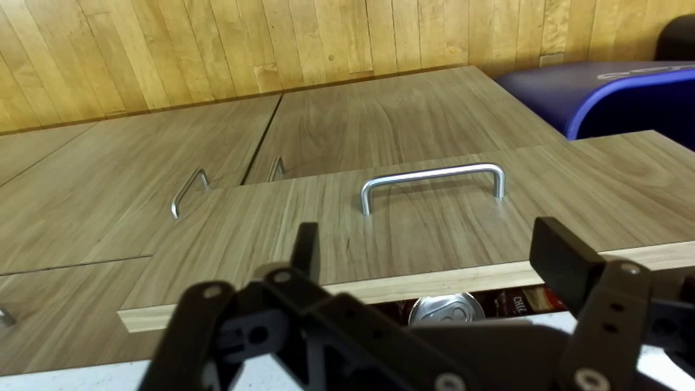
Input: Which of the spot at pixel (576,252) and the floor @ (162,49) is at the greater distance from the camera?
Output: the floor @ (162,49)
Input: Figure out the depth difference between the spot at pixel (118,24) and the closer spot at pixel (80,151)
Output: 15.4 cm
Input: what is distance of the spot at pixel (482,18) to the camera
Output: 92.7 cm
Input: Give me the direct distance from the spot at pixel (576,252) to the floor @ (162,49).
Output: 103.1 cm
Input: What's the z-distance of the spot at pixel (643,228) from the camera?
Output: 21.7 cm
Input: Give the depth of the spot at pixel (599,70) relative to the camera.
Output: 75.9 cm
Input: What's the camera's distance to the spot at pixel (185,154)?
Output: 66.8 cm
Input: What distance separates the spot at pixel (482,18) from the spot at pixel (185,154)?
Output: 72.7 cm
